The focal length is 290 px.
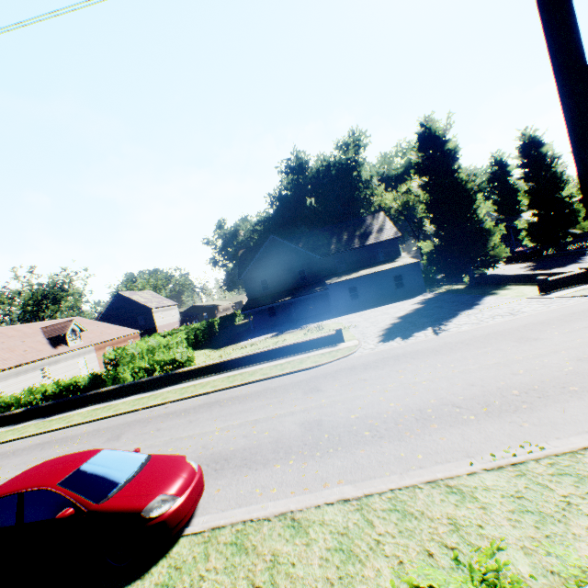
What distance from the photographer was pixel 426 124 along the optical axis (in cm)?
2656

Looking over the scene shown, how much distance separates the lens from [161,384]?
18.1 metres

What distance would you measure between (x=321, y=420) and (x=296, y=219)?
47.4 metres

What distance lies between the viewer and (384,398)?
895cm

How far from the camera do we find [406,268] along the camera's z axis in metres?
31.9

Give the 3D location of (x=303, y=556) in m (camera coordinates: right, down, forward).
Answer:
(0.14, 3.84, 4.30)

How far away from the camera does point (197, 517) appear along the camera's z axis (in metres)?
5.87

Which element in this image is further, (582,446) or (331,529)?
(582,446)

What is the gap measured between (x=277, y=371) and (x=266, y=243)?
24.8 m

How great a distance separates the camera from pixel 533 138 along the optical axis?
1390 inches

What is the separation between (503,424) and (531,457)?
1.32m

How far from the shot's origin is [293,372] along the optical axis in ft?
46.5

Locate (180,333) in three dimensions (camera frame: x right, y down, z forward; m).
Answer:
(-12.08, 4.25, 31.30)

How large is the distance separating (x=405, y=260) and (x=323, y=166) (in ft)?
91.7

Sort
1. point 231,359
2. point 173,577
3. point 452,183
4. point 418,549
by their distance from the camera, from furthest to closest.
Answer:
point 452,183 > point 231,359 > point 173,577 > point 418,549

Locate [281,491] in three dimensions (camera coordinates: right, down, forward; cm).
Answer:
(-25, 403, 601)

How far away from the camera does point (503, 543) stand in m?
3.76

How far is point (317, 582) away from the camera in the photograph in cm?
388

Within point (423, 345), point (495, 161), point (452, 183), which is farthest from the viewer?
point (495, 161)

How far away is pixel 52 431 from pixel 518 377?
793 inches

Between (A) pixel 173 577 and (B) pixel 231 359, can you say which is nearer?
(A) pixel 173 577

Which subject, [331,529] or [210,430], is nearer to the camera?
[331,529]

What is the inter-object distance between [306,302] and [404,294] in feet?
39.1
